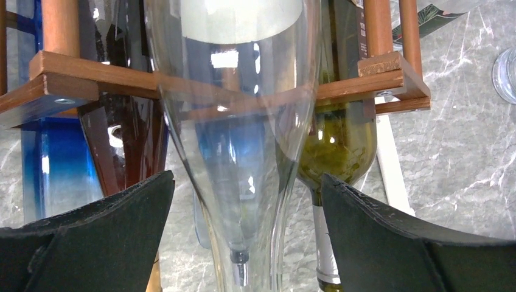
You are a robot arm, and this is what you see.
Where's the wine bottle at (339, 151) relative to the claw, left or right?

Right, no doubt.

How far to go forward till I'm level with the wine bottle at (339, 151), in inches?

Something like 1.5 in.

